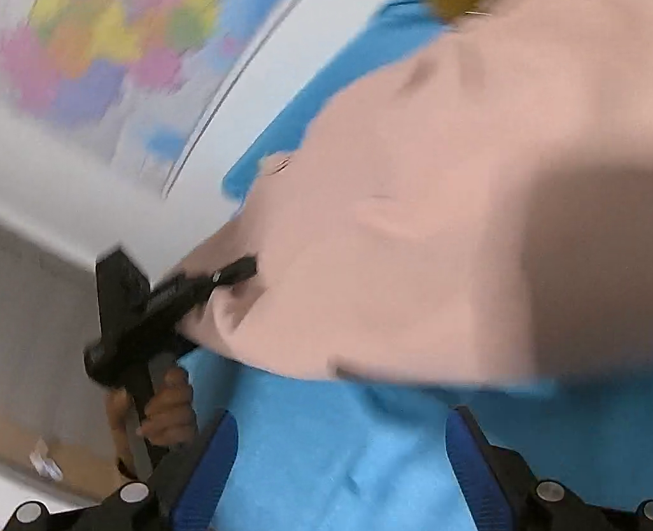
How far back from the lens is the spot at (41, 367)?
Answer:
The depth is 120.9 cm.
I need the actual distance from the spot at (42, 226) to the spot at (639, 521), not the on-screen one.
Answer:
Roughly 180.1 cm in a straight line.
Camera-to-spot at (116, 53) range?
Answer:
I'd estimate 55.7 cm.
Is it the case that the spot at (53, 483) is closer to the camera than the spot at (447, 16)? Answer yes or no.
Answer:
No.
The spot at (53, 483) and the spot at (116, 53): distance?
Answer:
approx 148.2 cm
Estimate depth: the spot at (639, 521).
Answer:
About 5.2 cm.
I'm trying to figure out if the spot at (42, 226) or the spot at (365, 54) is closer to the camera. Which?
Answer:
Closer: the spot at (365, 54)
Kindly provide the distance between the spot at (365, 54) and the spot at (41, 367).
Answer:
My estimate is 153.4 cm.
